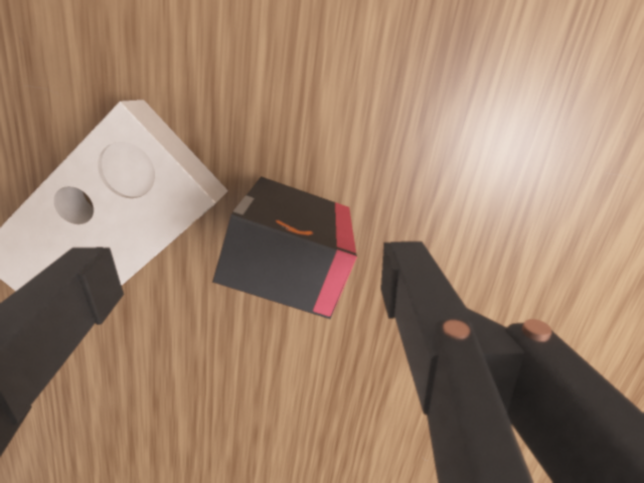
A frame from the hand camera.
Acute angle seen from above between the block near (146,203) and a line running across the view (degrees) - 40 degrees
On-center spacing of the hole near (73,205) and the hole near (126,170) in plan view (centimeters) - 3 cm
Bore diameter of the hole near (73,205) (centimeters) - 2 cm
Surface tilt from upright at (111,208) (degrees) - 90 degrees
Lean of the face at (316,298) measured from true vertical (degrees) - 90 degrees
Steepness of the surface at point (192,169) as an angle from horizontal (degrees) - 89 degrees
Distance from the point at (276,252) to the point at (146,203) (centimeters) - 8 cm
